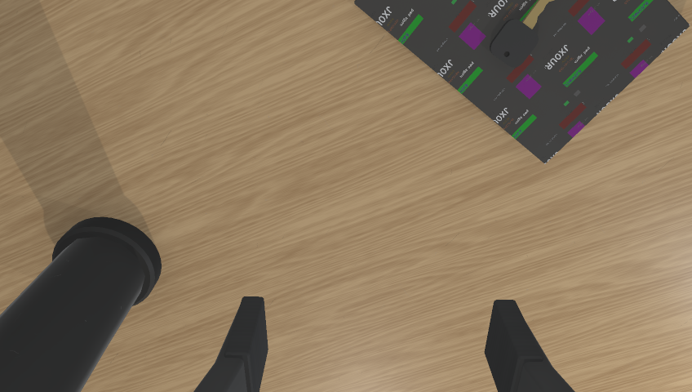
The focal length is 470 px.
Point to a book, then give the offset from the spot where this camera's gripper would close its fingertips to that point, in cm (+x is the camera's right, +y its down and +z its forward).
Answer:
(556, 70), offset (14.4, -13.3, 19.3)

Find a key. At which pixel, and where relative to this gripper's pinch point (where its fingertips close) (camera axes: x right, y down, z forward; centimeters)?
(517,37), offset (11.1, -15.2, 18.0)

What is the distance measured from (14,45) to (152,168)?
13.1 centimetres

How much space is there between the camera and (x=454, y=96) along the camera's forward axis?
1.199 feet

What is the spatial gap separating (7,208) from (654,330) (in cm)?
62.5

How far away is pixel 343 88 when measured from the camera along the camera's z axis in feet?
1.190

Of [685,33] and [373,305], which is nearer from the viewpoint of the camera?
[685,33]

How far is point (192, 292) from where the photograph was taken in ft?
1.484

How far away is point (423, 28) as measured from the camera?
32.9cm

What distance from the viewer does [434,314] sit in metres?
0.464

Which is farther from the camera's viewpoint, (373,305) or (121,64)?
(373,305)

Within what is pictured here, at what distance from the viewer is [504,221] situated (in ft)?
1.364

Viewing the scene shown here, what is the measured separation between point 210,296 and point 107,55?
0.233 m

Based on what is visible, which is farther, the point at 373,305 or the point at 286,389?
the point at 286,389

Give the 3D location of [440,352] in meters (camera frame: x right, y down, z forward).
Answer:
(0.098, 0.163, 0.486)

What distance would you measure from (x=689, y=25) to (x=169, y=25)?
38.1cm

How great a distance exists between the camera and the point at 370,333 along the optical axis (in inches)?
18.70

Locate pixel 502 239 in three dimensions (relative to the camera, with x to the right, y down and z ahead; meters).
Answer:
(0.142, 0.040, 0.424)

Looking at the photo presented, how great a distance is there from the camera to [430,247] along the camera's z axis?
0.428 m
